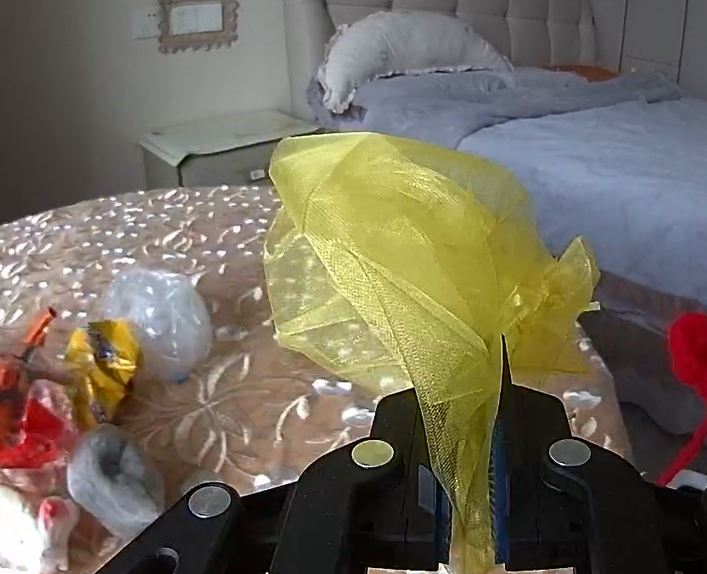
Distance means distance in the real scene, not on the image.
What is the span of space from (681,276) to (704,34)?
2.813 metres

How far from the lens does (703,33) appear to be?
249.1 cm

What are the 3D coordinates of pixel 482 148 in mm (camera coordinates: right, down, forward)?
(286, -311, 1124)

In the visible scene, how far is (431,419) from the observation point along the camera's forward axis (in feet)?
0.303

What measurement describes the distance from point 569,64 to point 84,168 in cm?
233.1

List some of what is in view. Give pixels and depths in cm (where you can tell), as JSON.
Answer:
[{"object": "clear plastic wad", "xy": [160, 324]}, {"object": "round table", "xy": [258, 409], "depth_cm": 33.7}, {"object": "yellow wrapper", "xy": [105, 362], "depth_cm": 31.4}]

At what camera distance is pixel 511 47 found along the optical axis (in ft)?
6.975

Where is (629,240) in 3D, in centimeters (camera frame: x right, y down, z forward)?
(50.7, -8.0, 87.1)

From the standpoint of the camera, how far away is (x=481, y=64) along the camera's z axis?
1782 millimetres

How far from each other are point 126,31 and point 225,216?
1.098 meters

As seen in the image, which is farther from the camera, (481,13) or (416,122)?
(481,13)

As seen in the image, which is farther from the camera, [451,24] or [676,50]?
[676,50]

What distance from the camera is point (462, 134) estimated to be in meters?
1.184

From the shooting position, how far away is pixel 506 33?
6.853ft

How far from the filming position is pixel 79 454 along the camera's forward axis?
0.236 m

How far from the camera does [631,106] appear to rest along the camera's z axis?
1.576 metres

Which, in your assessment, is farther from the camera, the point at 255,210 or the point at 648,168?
the point at 648,168

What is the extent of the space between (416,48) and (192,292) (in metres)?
1.481
